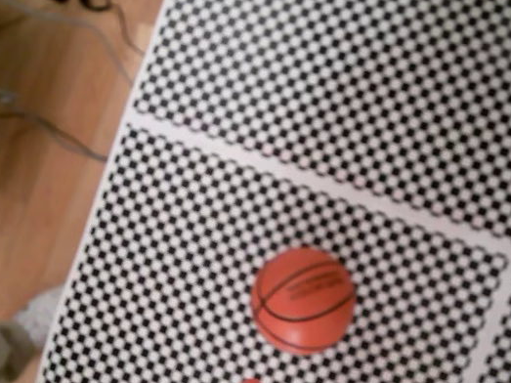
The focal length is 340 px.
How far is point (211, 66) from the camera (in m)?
0.222
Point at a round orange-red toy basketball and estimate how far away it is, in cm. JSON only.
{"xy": [302, 291], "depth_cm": 16.3}
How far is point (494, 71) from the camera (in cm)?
21.4
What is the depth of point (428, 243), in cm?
21.7
